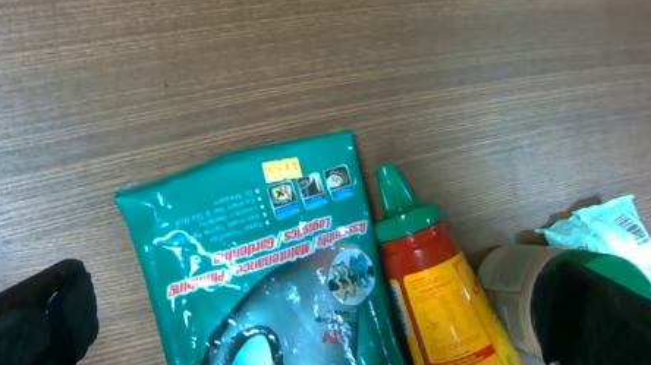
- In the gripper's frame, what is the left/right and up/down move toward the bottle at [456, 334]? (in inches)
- It's 3 inches to the right and 6 inches down in the gripper's frame.
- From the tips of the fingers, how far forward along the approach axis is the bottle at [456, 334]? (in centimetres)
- 11 centimetres along the approach axis.
